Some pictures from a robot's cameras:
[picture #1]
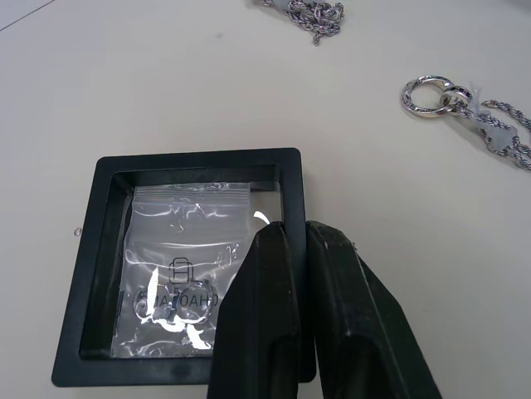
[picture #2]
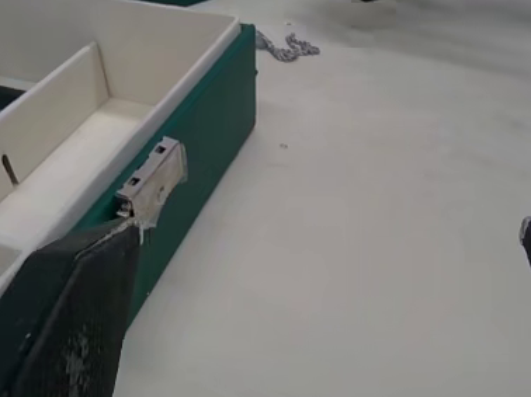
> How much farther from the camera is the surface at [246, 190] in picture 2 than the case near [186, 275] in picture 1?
16.2 centimeters.
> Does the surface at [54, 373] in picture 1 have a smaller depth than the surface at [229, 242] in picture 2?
Yes.
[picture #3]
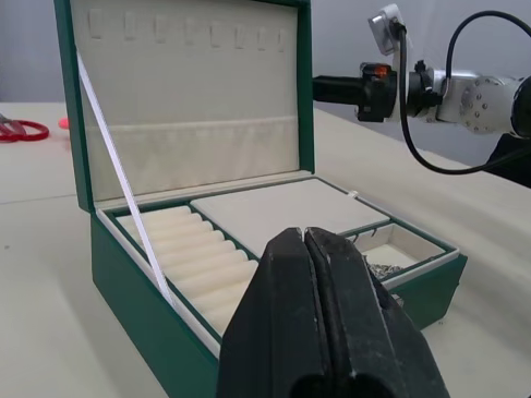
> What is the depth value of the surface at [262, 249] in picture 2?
23.0 centimeters.
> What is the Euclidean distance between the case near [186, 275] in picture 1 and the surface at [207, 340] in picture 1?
1.9 centimeters.
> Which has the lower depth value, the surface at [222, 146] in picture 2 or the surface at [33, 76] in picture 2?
The surface at [222, 146] in picture 2.
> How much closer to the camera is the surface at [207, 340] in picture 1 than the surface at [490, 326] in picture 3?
26.1 centimeters.
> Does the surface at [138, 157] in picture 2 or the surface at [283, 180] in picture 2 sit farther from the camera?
The surface at [283, 180] in picture 2.
